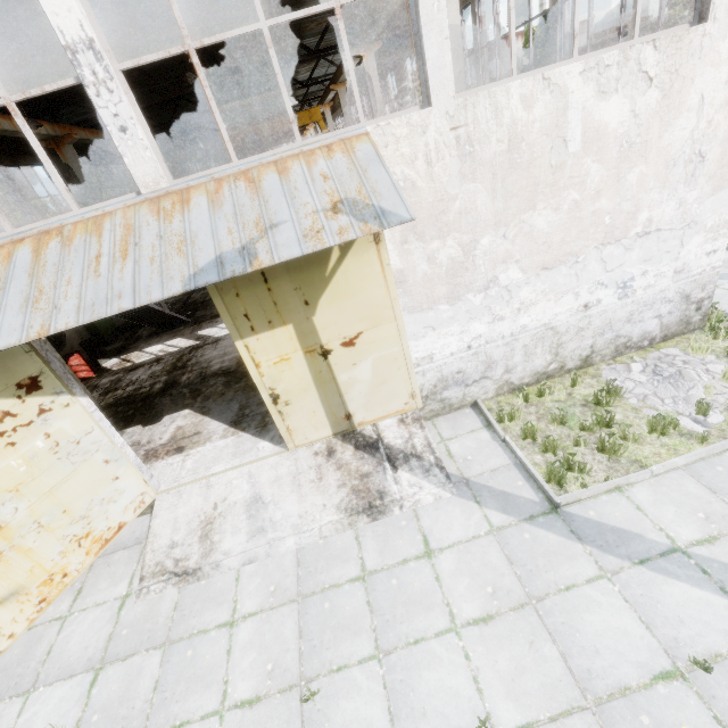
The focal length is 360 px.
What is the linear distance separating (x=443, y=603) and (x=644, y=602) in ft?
7.61

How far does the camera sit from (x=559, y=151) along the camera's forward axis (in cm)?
558

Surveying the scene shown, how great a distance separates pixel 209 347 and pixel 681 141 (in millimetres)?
13356

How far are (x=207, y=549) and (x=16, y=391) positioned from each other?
3.81 m

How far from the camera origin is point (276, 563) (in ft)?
19.2

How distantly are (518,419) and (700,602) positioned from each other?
11.2ft

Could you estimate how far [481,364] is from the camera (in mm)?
7258

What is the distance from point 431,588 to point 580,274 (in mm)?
5871

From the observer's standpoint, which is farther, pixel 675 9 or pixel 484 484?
pixel 675 9

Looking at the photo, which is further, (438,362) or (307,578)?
(438,362)

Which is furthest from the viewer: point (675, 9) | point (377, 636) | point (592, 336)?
point (675, 9)

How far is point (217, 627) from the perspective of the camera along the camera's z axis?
525 centimetres

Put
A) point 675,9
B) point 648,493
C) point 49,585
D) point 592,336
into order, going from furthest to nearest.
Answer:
point 675,9 → point 592,336 → point 49,585 → point 648,493

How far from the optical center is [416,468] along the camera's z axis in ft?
21.5

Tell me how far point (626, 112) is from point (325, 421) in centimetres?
703

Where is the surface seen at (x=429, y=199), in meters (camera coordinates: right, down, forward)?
(1.00, -2.51, 5.57)

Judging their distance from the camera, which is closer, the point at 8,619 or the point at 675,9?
the point at 8,619

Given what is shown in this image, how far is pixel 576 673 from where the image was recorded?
388 cm

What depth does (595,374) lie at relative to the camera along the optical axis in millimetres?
7570

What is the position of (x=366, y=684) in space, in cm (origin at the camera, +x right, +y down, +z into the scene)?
(3, 375, 427)

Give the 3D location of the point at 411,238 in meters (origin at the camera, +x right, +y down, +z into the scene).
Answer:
(0.75, -2.00, 5.80)

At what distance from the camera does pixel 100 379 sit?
13.4 meters

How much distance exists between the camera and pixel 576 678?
3.85 m
